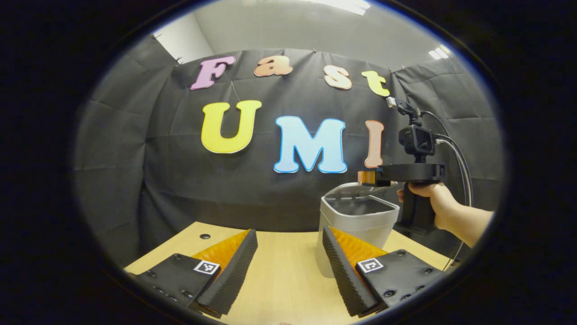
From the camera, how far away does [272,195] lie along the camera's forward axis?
2.428 ft

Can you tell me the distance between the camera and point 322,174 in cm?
74.3

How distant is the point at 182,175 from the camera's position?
717 mm

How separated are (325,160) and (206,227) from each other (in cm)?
82.4

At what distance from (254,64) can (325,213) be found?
1078mm

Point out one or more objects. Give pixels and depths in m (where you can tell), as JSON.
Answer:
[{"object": "pale grey desktop bin", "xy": [356, 229], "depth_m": 0.313}, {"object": "cable", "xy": [459, 154]}, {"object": "light wooden table", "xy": [280, 253], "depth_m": 0.536}]

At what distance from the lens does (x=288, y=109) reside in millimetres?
751

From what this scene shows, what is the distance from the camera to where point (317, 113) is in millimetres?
757

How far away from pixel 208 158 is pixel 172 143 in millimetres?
324

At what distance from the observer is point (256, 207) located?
29.16 inches

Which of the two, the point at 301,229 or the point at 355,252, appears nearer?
the point at 355,252

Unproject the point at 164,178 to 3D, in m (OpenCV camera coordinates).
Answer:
(-0.821, 0.088, 0.711)

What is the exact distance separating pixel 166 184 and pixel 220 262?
99.5 centimetres

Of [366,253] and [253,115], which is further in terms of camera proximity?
[253,115]

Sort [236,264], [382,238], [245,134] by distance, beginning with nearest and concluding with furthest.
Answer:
[236,264] → [382,238] → [245,134]

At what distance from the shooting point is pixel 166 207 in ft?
2.35

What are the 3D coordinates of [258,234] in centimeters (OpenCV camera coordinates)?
(-15.4, 42.5, 71.6)

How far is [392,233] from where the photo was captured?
23.59 inches
